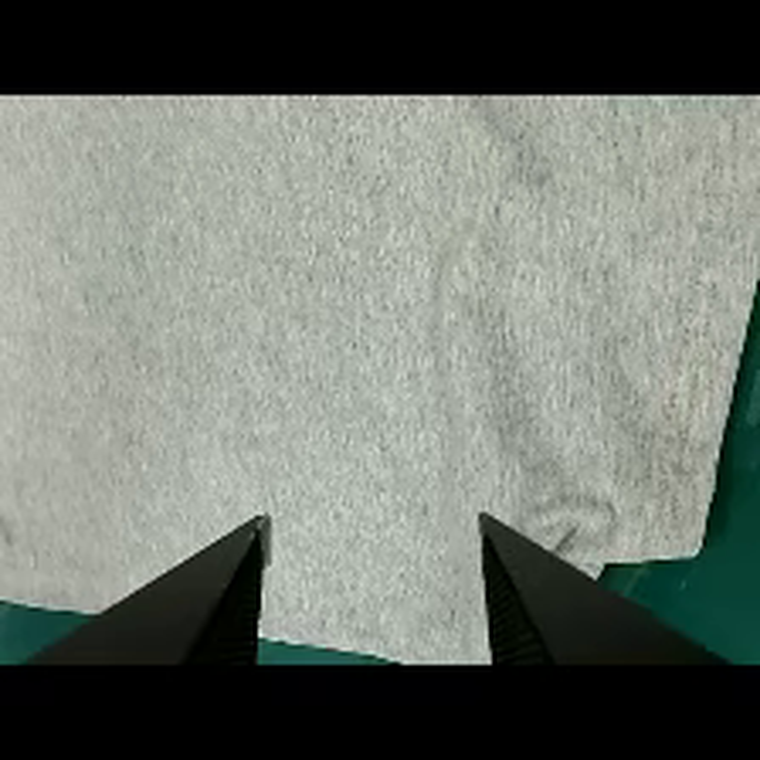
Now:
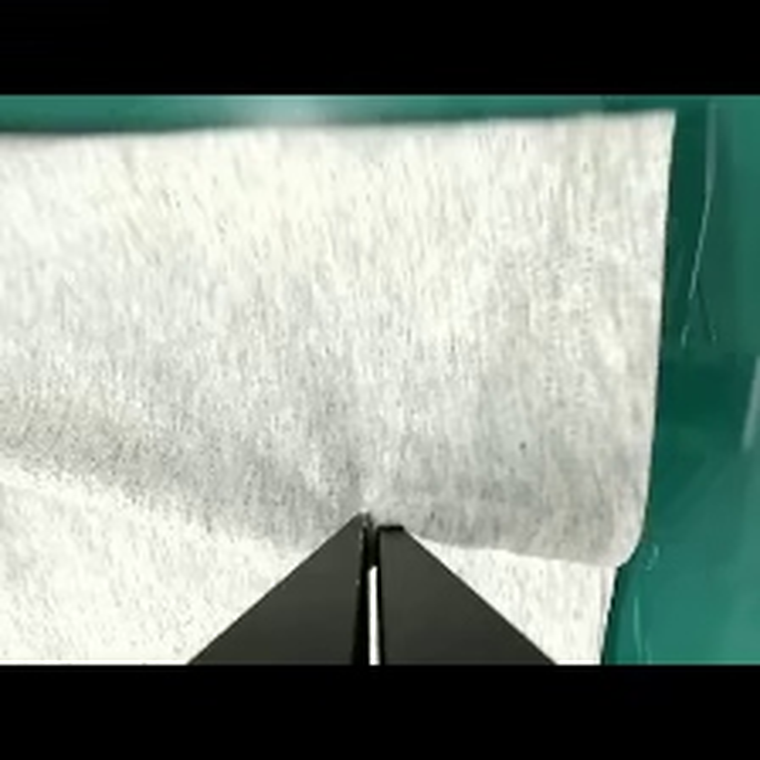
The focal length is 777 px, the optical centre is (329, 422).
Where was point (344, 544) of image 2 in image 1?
on the gripper
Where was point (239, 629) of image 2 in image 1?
on the gripper
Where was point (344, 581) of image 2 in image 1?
on the gripper
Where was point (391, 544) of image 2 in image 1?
on the gripper
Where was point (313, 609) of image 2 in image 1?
on the gripper
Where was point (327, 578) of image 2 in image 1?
on the gripper
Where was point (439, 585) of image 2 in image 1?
on the gripper
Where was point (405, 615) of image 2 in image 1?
on the gripper
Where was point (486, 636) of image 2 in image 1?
on the gripper
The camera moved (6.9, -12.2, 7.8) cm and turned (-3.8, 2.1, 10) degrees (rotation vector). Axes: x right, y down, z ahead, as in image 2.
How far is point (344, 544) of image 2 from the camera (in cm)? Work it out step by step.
Match in image 1: it moves with the camera, so can't triangulate
Estimated depth: about 14.8 cm
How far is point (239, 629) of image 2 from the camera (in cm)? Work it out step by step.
Match in image 1: it moves with the camera, so can't triangulate
Estimated depth: about 11.3 cm
